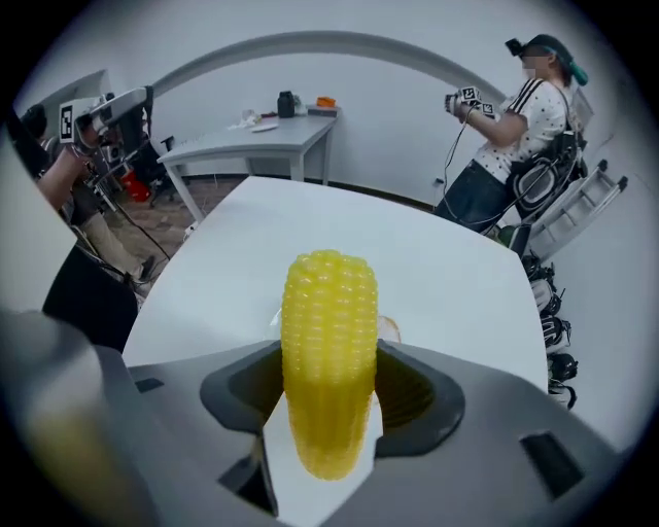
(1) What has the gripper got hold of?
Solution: A yellow corn cob
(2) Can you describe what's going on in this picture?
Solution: A gripper holds a yellow corn cob above a white table in a room with pale walls. A person in a patterned white top and a head-mounted device stands on the right, and someone else is partly visible on the left. Another table with a few items on it stands against the back wall.
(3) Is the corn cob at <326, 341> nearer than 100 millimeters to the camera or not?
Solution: Yes.
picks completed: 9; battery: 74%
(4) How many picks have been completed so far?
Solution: So far, 9 picks have been completed.
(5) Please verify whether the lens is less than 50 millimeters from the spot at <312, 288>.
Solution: No.
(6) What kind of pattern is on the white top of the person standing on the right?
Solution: Dark spots, with stripes on the shoulder
